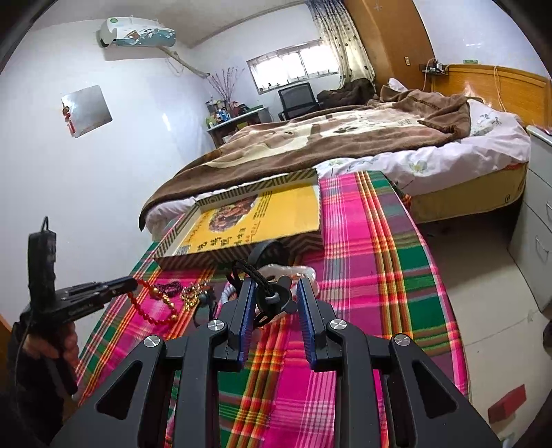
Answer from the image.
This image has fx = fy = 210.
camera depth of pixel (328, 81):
7.0 feet.
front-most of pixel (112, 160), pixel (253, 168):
Pixel (253, 168).
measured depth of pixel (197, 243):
1.4 feet.
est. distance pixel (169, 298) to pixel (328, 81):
9.4 feet.
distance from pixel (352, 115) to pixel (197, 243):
4.8 feet.
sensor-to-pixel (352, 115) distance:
4.4 feet.
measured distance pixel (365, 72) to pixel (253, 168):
7.5 feet.
